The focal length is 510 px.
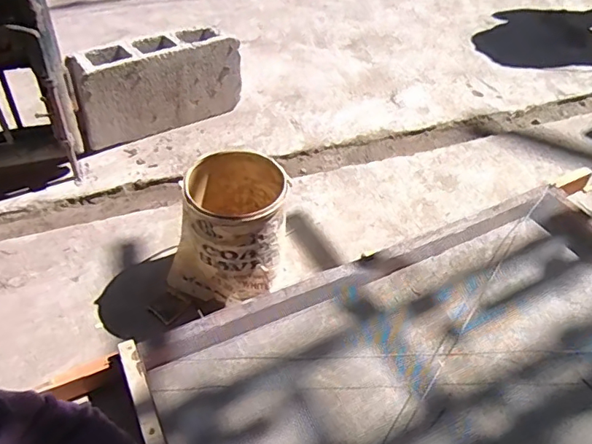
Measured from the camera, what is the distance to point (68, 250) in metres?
0.982

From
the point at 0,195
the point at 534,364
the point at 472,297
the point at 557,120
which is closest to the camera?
the point at 534,364

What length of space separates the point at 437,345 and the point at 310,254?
0.976 ft

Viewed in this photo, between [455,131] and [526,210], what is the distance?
37.2cm

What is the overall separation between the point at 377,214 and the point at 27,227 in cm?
73.2

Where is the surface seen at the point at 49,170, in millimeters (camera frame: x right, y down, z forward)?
(-532, -112, 1099)

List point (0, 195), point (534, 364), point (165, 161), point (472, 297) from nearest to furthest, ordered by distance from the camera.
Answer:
point (534, 364) → point (472, 297) → point (0, 195) → point (165, 161)

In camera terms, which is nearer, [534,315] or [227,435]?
[227,435]

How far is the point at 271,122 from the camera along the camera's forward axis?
1342mm

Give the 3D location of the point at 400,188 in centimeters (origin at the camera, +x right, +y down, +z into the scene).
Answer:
(23.7, -7.6, 115.4)

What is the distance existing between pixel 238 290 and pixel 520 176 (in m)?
0.737

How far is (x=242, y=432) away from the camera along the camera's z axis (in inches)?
28.89

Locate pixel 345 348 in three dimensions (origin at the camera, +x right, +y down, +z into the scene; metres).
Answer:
(0.082, 0.208, 0.838)

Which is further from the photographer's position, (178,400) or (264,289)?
(264,289)

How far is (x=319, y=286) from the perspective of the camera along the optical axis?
0.879 metres

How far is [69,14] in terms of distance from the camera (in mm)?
1715

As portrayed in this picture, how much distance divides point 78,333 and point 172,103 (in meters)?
0.618

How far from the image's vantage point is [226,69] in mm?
1271

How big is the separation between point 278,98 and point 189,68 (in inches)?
11.88

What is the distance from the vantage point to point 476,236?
3.443 feet

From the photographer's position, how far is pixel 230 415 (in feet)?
2.451

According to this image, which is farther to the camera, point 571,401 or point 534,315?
point 534,315

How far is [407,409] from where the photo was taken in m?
0.770
